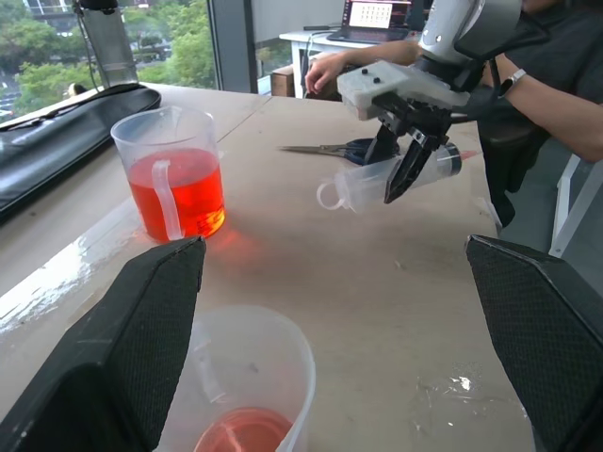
Tell me how far into the scene the spot at pixel [386, 297] sits, measured from the camera. Round it. Answer in a sentence.
The depth of the spot at pixel [386, 297] is 12in.
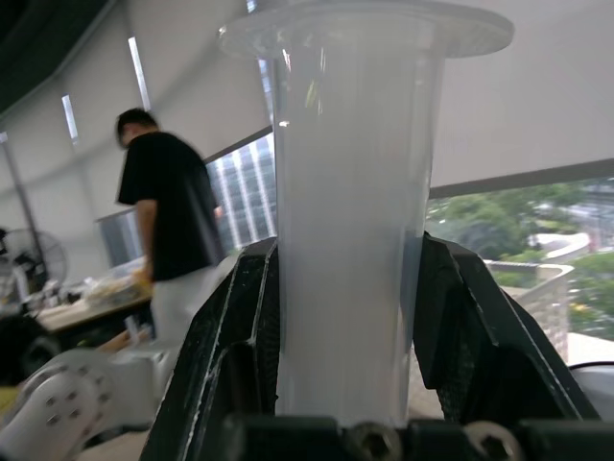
Tell me how far into the scene the spot at pixel [39, 424] sits, measured from the camera. Round it. Answer in a sentence.
The depth of the spot at pixel [39, 424] is 9in.
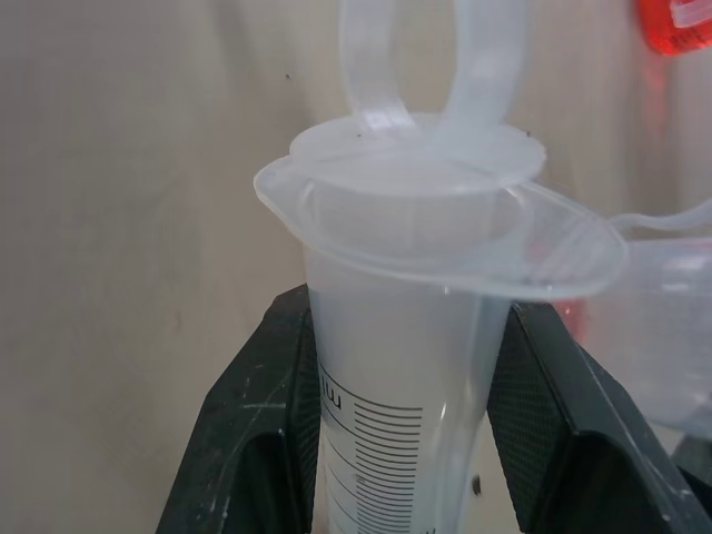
Tell me how far into the scene the spot at pixel [372, 512] sits, measured from the camera. Round it. Answer in a sentence.
The depth of the spot at pixel [372, 512] is 4in.
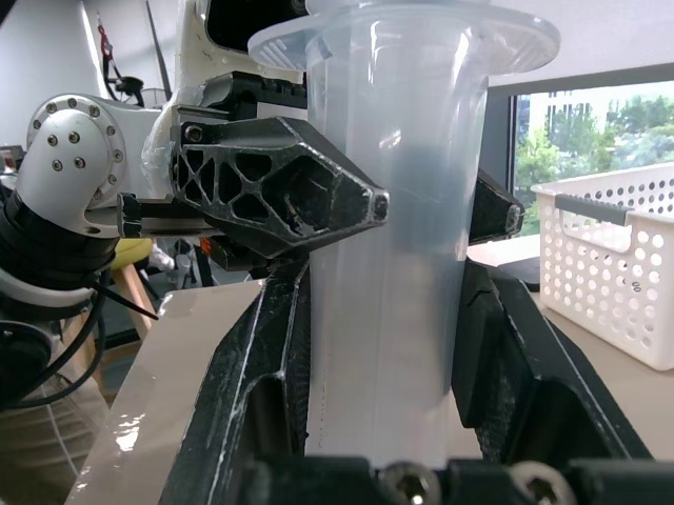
Tell me how far into the scene the spot at pixel [499, 66] sits, measured from the camera. Round it. Answer in a sentence.
The depth of the spot at pixel [499, 66] is 3in.
